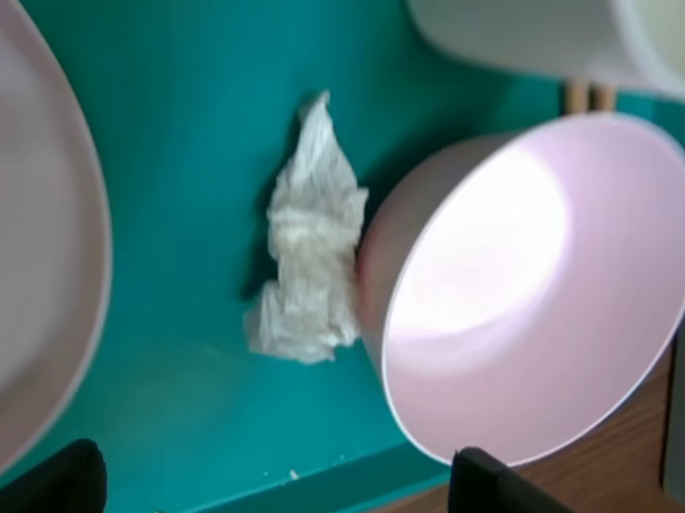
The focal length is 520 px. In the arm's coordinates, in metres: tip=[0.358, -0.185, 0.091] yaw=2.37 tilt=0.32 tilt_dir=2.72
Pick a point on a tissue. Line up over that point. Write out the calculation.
Tissue: pixel (300, 318)
Spot straight below the gripper: (199, 297)
Gap right in the image ≈ 0.029 m
Gap up in the image ≈ -0.001 m
Image right, in the arm's axes = (cos(yaw), sin(yaw)) = (cos(2.37), sin(2.37)) = (-0.717, 0.697)
Image up, in the arm's axes = (-sin(yaw), cos(yaw)) = (-0.697, -0.717)
Move = gap right × image right + gap up × image up = 0.029 × (-0.717, 0.697) + (-0.001) × (-0.697, -0.717) = (-0.020, 0.021) m
Target = tip + move = (0.358, -0.185) + (-0.020, 0.021) = (0.338, -0.164) m
Length of the move = √((-0.020)² + 0.021²) = 0.029 m
Lined up to begin with (within 0.02 m)? 0.029 ≥ 0.02, so no
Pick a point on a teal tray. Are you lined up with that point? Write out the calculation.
Teal tray: pixel (209, 417)
Spot straight below the gripper: (199, 297)
Gap right in the image ≈ 0.001 m
Gap up in the image ≈ -0.050 m
Image right, in the arm's axes = (cos(yaw), sin(yaw)) = (cos(2.37), sin(2.37)) = (-0.717, 0.697)
Image up, in the arm's axes = (-sin(yaw), cos(yaw)) = (-0.697, -0.717)
Move = gap right × image right + gap up × image up = 0.001 × (-0.717, 0.697) + (-0.050) × (-0.697, -0.717) = (0.034, 0.037) m
Target = tip + move = (0.358, -0.185) + (0.034, 0.037) = (0.392, -0.148) m
Length of the move = √(0.034² + 0.037²) = 0.050 m
Lined up (within 0.02 m)? 0.050 ≥ 0.02, so no
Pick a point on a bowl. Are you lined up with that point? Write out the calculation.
Bowl: pixel (532, 250)
Spot straight below the gripper: (199, 297)
Gap right in the image ≈ 0.130 m
Gap up in the image ≈ 0.010 m
Image right, in the arm's axes = (cos(yaw), sin(yaw)) = (cos(2.37), sin(2.37)) = (-0.717, 0.697)
Image up, in the arm's axes = (-sin(yaw), cos(yaw)) = (-0.697, -0.717)
Move = gap right × image right + gap up × image up = 0.130 × (-0.717, 0.697) + 0.010 × (-0.697, -0.717) = (-0.100, 0.083) m
Target = tip + move = (0.358, -0.185) + (-0.100, 0.083) = (0.258, -0.102) m
Length of the move = √((-0.100)² + 0.083²) = 0.130 m
Lined up (within 0.02 m)? 0.130 ≥ 0.02, so no
